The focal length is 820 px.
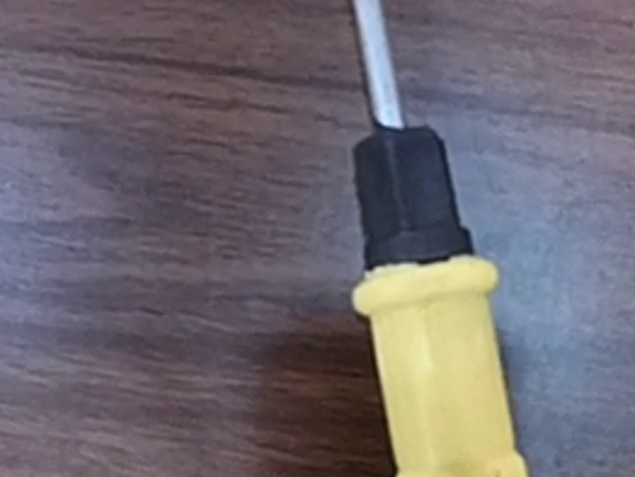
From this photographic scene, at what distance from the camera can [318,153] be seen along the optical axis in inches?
4.86

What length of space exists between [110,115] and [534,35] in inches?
2.69

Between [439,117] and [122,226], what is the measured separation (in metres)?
0.051

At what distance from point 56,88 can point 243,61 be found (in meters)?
0.032

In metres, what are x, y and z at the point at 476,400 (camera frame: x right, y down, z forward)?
(0.019, 0.020, 0.099)

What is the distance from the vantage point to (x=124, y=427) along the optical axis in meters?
0.121

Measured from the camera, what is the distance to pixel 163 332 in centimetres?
12.2

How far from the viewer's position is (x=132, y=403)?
0.121 meters

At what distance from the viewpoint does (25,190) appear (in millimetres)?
129

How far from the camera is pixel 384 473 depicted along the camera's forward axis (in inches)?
4.53

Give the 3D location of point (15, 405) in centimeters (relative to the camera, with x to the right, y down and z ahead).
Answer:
(-4.8, 2.7, 12.4)

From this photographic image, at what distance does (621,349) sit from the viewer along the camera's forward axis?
0.371 feet

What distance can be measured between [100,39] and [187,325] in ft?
0.163

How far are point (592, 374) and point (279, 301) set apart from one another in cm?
4.7

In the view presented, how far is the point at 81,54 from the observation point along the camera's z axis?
13.1cm

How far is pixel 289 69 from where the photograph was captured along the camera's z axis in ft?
0.414

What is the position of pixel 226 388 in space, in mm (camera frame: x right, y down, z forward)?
(-13, 22, 120)

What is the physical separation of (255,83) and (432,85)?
0.090 feet
